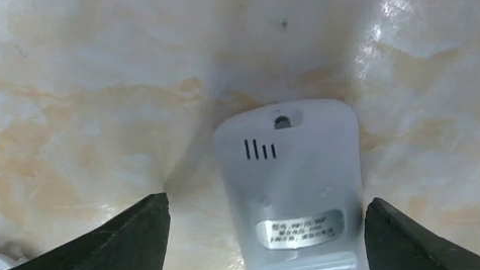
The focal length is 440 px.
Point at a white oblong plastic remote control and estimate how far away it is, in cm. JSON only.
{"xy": [297, 213], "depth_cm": 13.4}
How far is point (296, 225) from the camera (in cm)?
13.6
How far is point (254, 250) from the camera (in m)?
0.145
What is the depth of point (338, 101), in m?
0.136
